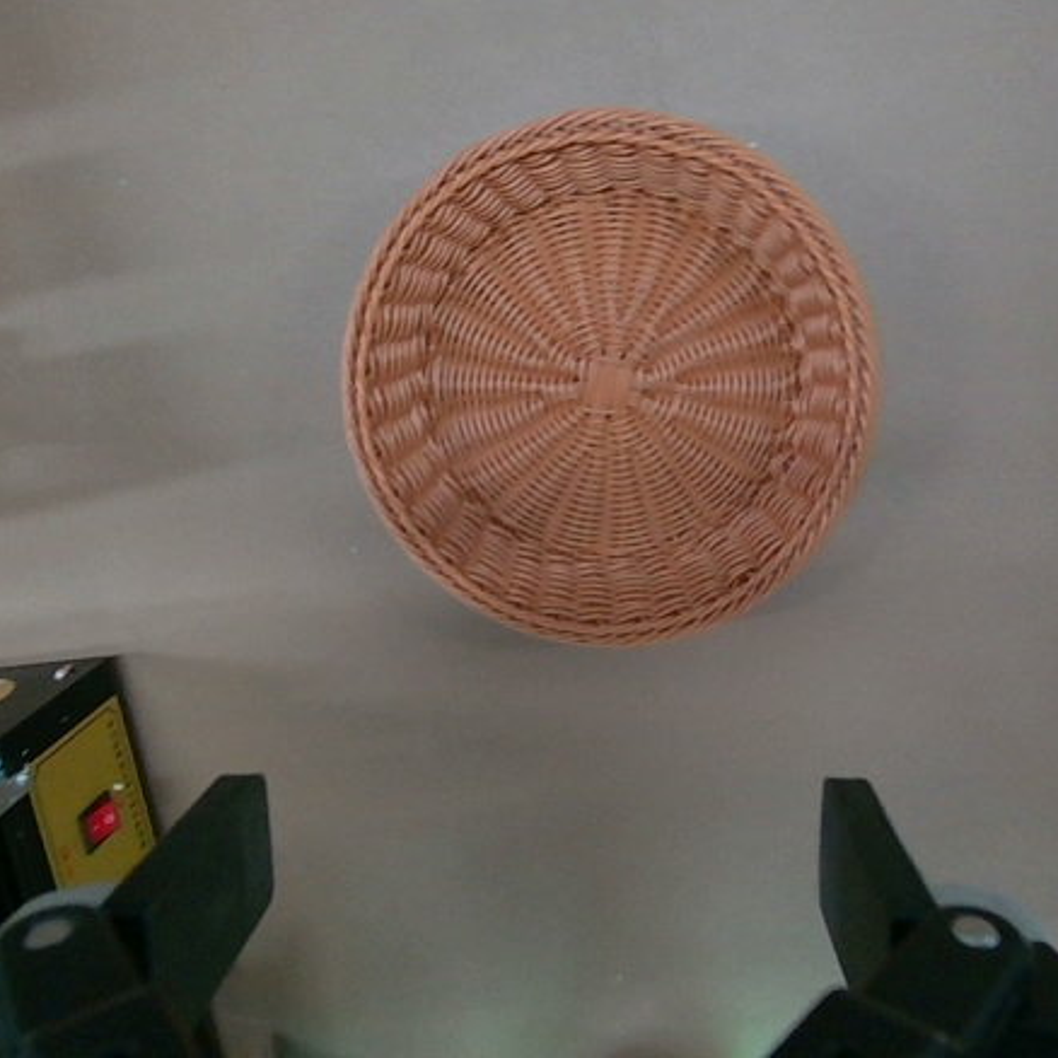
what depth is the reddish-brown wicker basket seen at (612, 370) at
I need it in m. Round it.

0.55 m

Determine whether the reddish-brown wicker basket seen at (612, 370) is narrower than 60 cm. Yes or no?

yes

